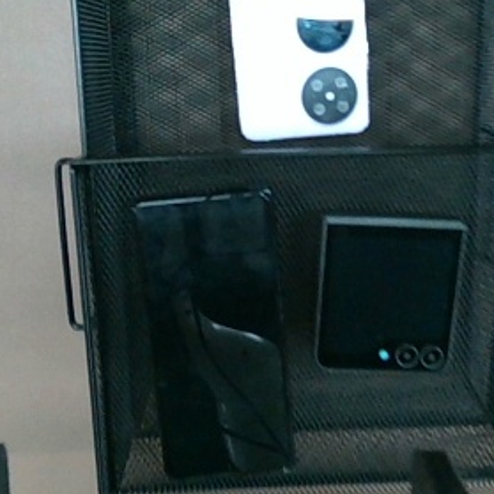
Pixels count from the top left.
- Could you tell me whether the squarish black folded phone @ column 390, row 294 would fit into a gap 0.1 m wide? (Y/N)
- Y
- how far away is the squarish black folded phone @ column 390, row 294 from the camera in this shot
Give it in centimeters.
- 35.7 cm
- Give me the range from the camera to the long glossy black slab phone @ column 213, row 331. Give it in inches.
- 14.2 in
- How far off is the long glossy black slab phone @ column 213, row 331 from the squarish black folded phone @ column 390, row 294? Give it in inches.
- 3.7 in
